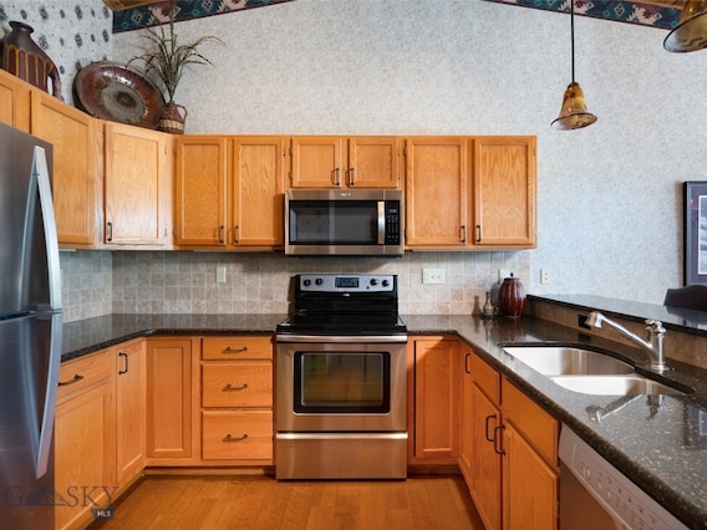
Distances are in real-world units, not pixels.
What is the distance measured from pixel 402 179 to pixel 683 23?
4.95 feet

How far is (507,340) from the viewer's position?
5.98 ft

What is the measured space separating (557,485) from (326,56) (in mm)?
2887

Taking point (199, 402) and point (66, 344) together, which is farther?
point (199, 402)

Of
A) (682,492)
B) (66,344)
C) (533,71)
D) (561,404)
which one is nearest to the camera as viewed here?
(682,492)

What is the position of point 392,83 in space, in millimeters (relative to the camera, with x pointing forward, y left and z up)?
(2806, -293, 1332)

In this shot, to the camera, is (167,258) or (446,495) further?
(167,258)

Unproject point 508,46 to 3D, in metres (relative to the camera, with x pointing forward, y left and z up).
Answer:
(2.80, -1.15, 1.62)

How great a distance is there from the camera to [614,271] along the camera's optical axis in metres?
2.80

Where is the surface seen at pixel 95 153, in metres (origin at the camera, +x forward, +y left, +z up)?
(2.24, 1.47, 0.64)

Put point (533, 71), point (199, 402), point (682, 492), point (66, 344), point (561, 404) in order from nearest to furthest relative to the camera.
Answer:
point (682, 492) < point (561, 404) < point (66, 344) < point (199, 402) < point (533, 71)

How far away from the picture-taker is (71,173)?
207cm

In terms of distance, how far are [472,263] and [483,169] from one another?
0.68 meters

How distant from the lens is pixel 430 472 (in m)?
2.27

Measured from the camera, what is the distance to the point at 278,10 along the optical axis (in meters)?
2.83

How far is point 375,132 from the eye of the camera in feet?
9.19

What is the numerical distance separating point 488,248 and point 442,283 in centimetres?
44

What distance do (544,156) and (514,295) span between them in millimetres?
1104

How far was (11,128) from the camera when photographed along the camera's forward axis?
4.10ft

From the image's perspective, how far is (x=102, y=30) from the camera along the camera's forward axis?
2757 mm

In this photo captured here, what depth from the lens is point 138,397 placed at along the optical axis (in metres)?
2.19

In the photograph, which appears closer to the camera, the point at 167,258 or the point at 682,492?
the point at 682,492

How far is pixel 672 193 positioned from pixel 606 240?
24.3 inches
